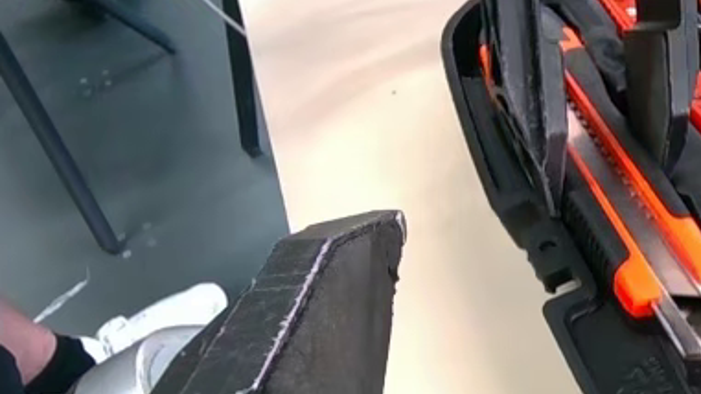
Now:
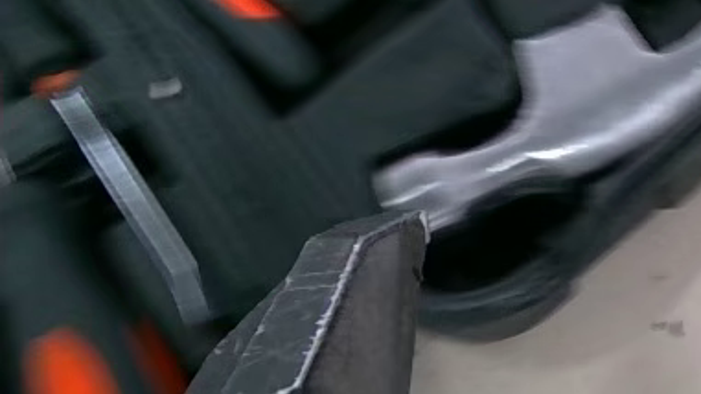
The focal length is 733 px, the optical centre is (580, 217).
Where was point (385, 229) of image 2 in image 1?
on the gripper
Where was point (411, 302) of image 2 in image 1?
on the gripper
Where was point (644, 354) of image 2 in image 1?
out of view
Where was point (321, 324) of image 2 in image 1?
on the gripper
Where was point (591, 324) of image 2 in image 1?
out of view
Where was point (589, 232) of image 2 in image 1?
out of view
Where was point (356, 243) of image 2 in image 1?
on the gripper
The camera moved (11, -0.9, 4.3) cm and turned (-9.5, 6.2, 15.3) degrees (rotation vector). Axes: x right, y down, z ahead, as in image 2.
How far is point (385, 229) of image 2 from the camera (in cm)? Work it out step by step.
Same point in image 1: it moves with the camera, so can't triangulate
Depth ≈ 8.5 cm
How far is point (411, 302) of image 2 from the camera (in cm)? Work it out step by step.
Same point in image 1: it moves with the camera, so can't triangulate
Depth ≈ 9.6 cm
